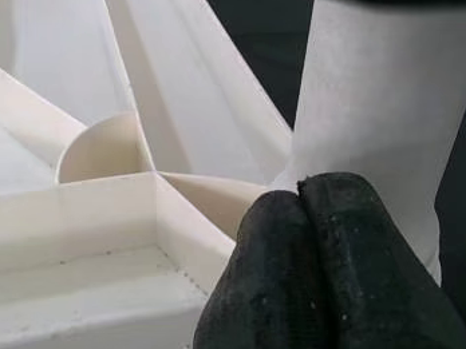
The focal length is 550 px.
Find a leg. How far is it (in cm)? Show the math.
Location: (384, 121)
Endpoints: (298, 110), (452, 142)
Span in the image = √((452 - 298)² + (142 - 110)²) = 157 px
Actual span ≈ 3.2 cm
Distance from the camera = focal length · actual span / span in the image = 550 · 3.2 / 157 = 11.2 cm
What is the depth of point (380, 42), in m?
0.096
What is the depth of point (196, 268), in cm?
16.2
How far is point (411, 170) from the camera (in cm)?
11.0
